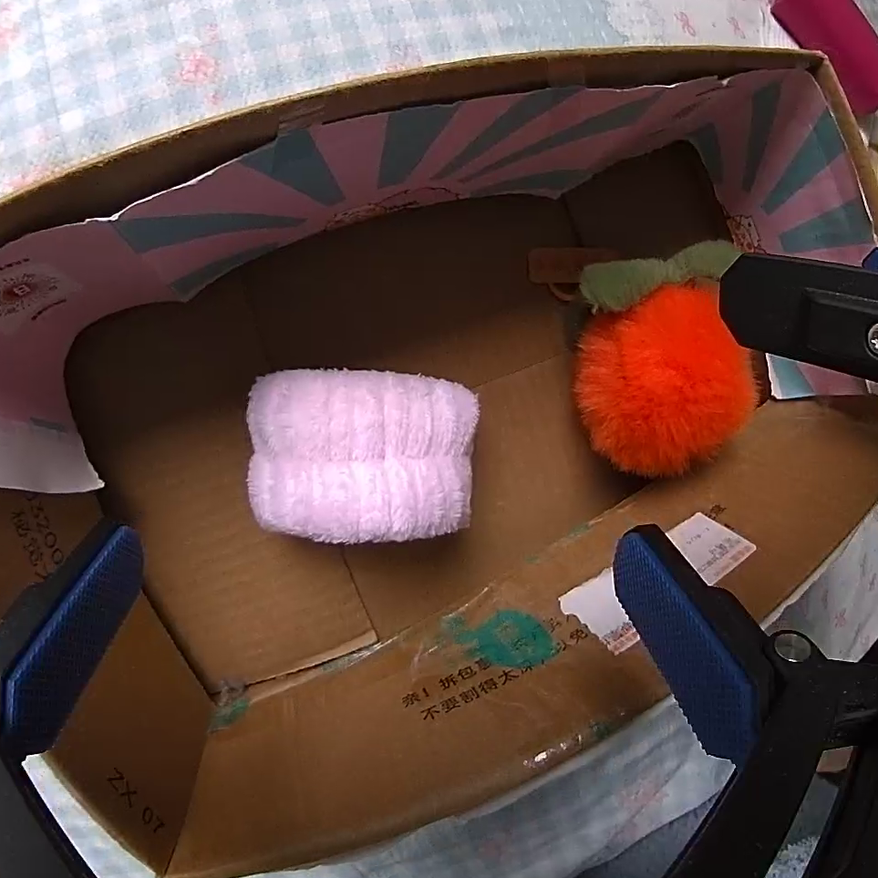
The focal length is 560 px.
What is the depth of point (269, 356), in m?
0.197
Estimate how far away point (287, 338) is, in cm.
19.8
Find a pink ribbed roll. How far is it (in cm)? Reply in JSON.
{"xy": [363, 457], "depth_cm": 15.6}
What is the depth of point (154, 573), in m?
0.189
